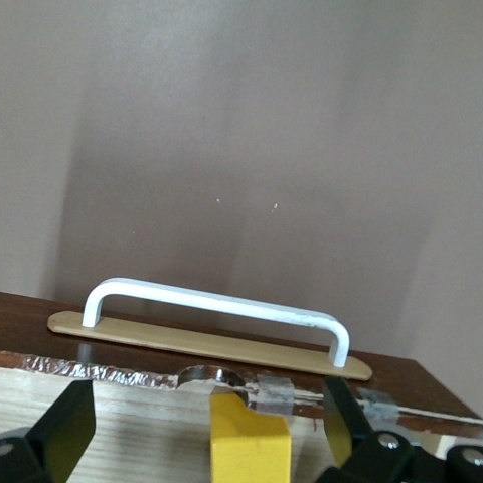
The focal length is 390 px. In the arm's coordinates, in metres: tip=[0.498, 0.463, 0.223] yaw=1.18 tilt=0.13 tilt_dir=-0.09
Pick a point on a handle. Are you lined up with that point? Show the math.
Handle: pixel (217, 307)
Where the gripper would land: (211, 312)
Offset right in the image ~ 0.004 m
Offset up in the image ~ 0.004 m
Image right, in the arm's axes = (cos(yaw), sin(yaw)) = (cos(1.18), sin(1.18)) = (0.381, 0.925)
Image up, in the arm's axes = (-sin(yaw), cos(yaw)) = (-0.925, 0.381)
Move = offset right * image right + offset up * image up = 0.004 * (0.381, 0.925) + 0.004 * (-0.925, 0.381) = (-0.002, 0.005) m
Goal = tip + move = (0.498, 0.463) + (-0.002, 0.005) = (0.496, 0.468) m
Length of the move = sqrt((-0.002)**2 + 0.005**2) = 0.005 m
Lined up (within 0.02 m)? 0.005 < 0.02, so yes
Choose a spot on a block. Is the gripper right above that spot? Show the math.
Block: pixel (251, 443)
Where the gripper would land: (211, 312)
Offset right in the image ~ 0.023 m
Offset up in the image ~ -0.074 m
Image right, in the arm's axes = (cos(yaw), sin(yaw)) = (cos(1.18), sin(1.18)) = (0.381, 0.925)
Image up, in the arm's axes = (-sin(yaw), cos(yaw)) = (-0.925, 0.381)
Move = offset right * image right + offset up * image up = 0.023 * (0.381, 0.925) + (-0.074) * (-0.925, 0.381) = (0.077, -0.007) m
Goal = tip + move = (0.498, 0.463) + (0.077, -0.007) = (0.575, 0.456) m
Length of the move = sqrt(0.077**2 + (-0.007)**2) = 0.077 m
Lined up (within 0.02 m)? 0.077 >= 0.02, so no
